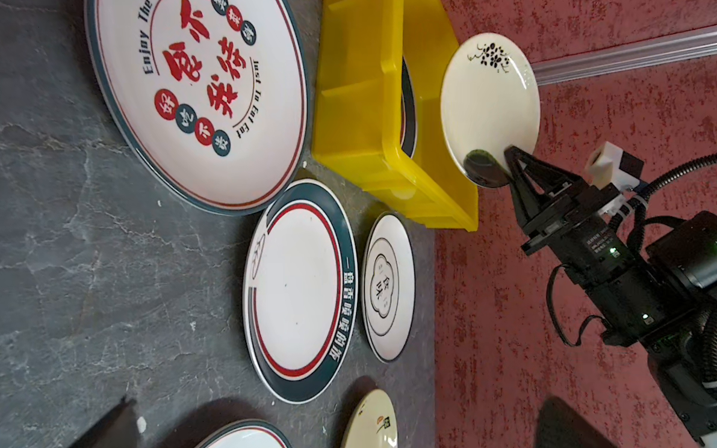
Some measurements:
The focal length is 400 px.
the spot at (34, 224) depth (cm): 18.8
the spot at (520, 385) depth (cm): 77.2
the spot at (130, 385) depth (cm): 23.3
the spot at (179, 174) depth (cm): 25.1
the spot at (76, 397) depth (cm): 20.6
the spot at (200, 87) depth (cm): 27.3
